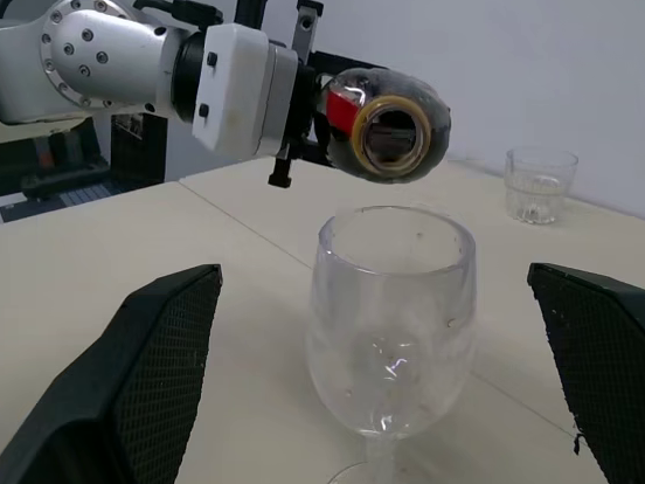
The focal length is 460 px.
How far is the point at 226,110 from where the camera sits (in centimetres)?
19.6

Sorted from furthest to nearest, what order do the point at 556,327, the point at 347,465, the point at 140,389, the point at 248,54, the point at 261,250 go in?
the point at 261,250 → the point at 347,465 → the point at 248,54 → the point at 556,327 → the point at 140,389

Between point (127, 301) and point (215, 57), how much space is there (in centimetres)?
15.3

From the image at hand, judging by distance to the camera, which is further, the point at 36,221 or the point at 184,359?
the point at 36,221

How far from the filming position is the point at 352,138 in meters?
0.187

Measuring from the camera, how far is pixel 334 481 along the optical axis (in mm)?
281

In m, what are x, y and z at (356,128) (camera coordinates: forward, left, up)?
(0.184, -0.014, 0.046)

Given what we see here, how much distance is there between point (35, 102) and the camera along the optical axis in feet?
0.793

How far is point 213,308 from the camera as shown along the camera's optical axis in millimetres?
98

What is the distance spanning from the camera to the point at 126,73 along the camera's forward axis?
234 millimetres

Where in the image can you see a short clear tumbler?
(538, 185)

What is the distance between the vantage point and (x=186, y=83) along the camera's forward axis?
0.229m

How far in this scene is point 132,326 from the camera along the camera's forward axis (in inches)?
2.72

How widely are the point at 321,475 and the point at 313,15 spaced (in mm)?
262

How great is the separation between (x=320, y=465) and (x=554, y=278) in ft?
0.804

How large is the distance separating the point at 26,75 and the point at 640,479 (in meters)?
0.290

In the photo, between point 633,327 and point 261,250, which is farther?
point 261,250

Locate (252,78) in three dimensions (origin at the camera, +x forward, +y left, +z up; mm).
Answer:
(195, 30, 69)
